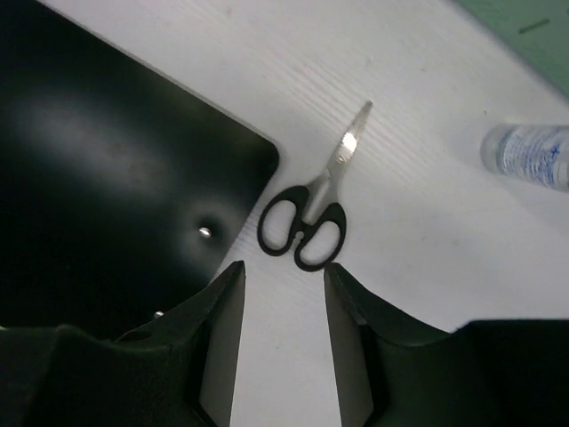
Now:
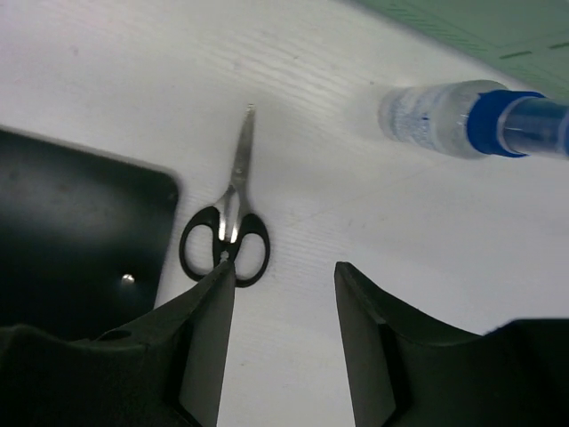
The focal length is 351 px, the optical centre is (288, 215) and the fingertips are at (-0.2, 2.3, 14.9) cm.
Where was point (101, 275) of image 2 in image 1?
[181, 222]
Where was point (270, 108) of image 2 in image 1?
[385, 111]
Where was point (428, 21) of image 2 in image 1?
[564, 66]
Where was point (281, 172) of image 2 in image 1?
[376, 172]
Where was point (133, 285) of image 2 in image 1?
[209, 239]
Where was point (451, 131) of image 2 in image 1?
out of view
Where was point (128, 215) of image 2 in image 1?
[223, 172]
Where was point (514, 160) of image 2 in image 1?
out of view
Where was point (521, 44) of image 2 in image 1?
out of view
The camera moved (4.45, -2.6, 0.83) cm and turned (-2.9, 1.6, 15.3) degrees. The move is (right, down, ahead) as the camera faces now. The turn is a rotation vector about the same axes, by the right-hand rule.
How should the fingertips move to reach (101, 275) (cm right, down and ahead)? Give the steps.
Same point in image 1: (181, 222)
Lens distortion: small
With the camera's turn undone = (181, 222) rotated by (2.9, -1.6, -15.3) degrees = (174, 234)
Disparity in x = 174 - 101 = 73 px
Pixels from centre = 174 - 288 = -114 px
Depth = (focal length * move right - pixels from centre * move ahead) / disparity = (351 * 4.45 - (-114) * 0.83) / 73 = (1561.95 - (-94.62)) / 73 = 1656.57 / 73 = 22.7 cm
Right of the camera ~ -12.3 cm
Down from the camera ~ 3.9 cm
From the fingertips = (right, down, depth) - fingertips = (-12.3, 3.9, 22.7) - (-0.2, 2.3, 14.9) = (-12.1, 1.6, 7.8) cm
Would the fingertips close on that exact spot? no
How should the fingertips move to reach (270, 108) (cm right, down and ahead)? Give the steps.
Same point in image 1: (385, 111)
Lens distortion: small
With the camera's turn undone = (385, 111) rotated by (2.9, -1.6, -15.3) degrees = (343, 71)
Disparity in x = 343 - 270 = 73 px
Pixels from centre = 343 - 288 = 55 px
Depth = (focal length * move right - pixels from centre * move ahead) / disparity = (351 * 4.45 - 55 * 0.83) / 73 = (1561.95 - 45.65) / 73 = 1516.3 / 73 = 20.8 cm
Right of the camera = (x - centre x) * depth / focal length = (270 - 288) * 20.8 / 351 = -1.1 cm
Down from the camera = (y - centre y) * depth / focal length = (108 - 215) * 20.8 / 351 = -6.3 cm
From the fingertips = (right, down, depth) - fingertips = (-1.1, -6.3, 20.8) - (-0.2, 2.3, 14.9) = (-0.9, -8.6, 5.9) cm
Would the fingertips close on that exact spot? no
